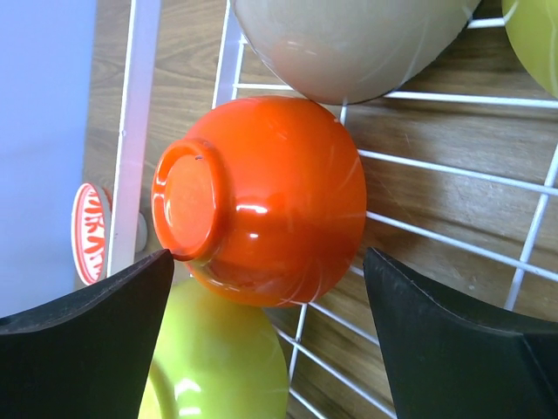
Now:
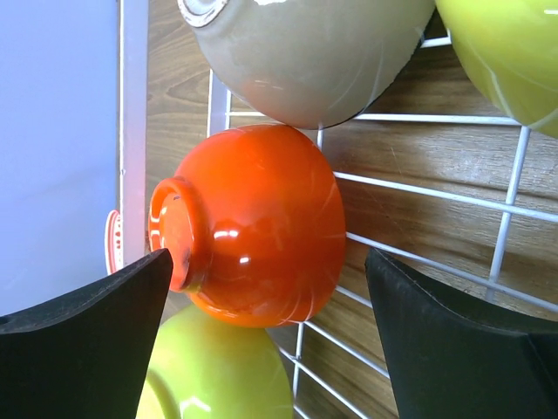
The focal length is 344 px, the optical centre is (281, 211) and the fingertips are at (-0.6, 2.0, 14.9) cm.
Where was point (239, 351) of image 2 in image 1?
[234, 330]
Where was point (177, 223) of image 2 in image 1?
[190, 188]
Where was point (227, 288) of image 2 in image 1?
[238, 262]
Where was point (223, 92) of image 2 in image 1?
[233, 63]
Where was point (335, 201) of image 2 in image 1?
[357, 179]
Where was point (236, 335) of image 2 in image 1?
[233, 313]
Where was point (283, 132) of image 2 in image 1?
[305, 105]
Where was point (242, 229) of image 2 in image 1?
[266, 199]
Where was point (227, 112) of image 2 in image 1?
[235, 83]
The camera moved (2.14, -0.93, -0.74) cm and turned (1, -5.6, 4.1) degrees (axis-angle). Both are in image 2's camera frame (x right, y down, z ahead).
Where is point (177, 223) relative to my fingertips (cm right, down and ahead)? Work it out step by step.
Match in image 1: (190, 188)
Lens distortion: small
Corrected for the turn = (190, 188) rotated by (-1, 5.6, -4.1) degrees = (224, 200)
Shift in x = 224 - 177 = 47 px
Pixels from centre = 224 - 281 = -57 px
Depth = (focal length × move right - pixels from centre × move ahead) / shift = (344 × 2.14 - (-57) × (-0.74)) / 47 = (736.16 - 42.18) / 47 = 693.98 / 47 = 14.8 cm
Right of the camera = (x - centre x) × depth / focal length = (177 - 281) × 14.8 / 344 = -4.5 cm
Down from the camera = (y - centre y) × depth / focal length = (223 - 211) × 14.8 / 344 = 0.5 cm
From the fingertips = (right, down, depth) - fingertips = (-4.5, 0.5, 14.8) - (-0.6, 2.0, 14.9) = (-3.9, -1.5, -0.1) cm
Would the fingertips close on that exact spot? maybe
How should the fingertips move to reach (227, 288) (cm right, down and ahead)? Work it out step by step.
Match in image 1: (238, 262)
Lens distortion: small
Corrected for the turn = (238, 262) rotated by (-1, 5.6, -4.1) degrees = (276, 270)
Shift in x = 276 - 227 = 49 px
Pixels from centre = 276 - 281 = -5 px
Depth = (focal length × move right - pixels from centre × move ahead) / shift = (344 × 2.14 - (-5) × (-0.74)) / 49 = (736.16 - 3.7) / 49 = 732.46 / 49 = 14.9 cm
Right of the camera = (x - centre x) × depth / focal length = (227 - 281) × 14.9 / 344 = -2.3 cm
Down from the camera = (y - centre y) × depth / focal length = (288 - 211) × 14.9 / 344 = 3.3 cm
From the fingertips = (right, down, depth) - fingertips = (-2.3, 3.3, 14.9) - (-0.6, 2.0, 14.9) = (-1.7, 1.3, 0.0) cm
Would the fingertips close on that exact spot? yes
